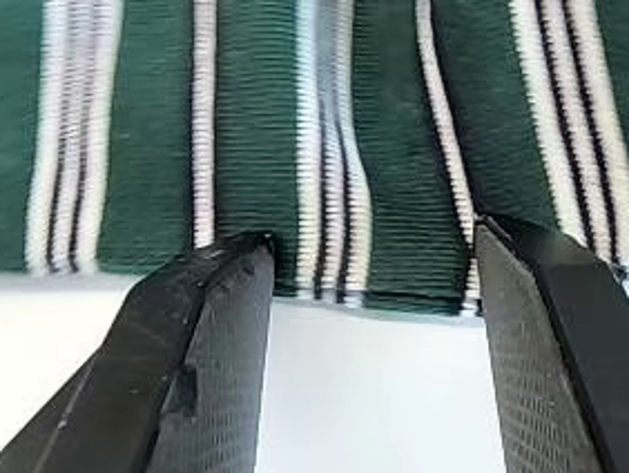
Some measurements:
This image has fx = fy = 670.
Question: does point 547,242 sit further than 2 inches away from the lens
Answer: Yes.

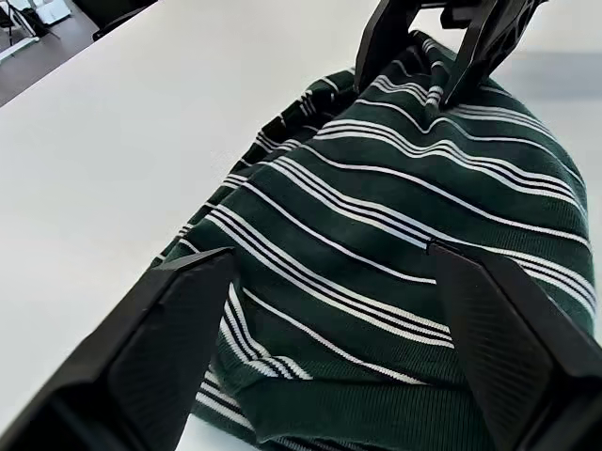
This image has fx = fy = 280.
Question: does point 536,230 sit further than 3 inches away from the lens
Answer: Yes.

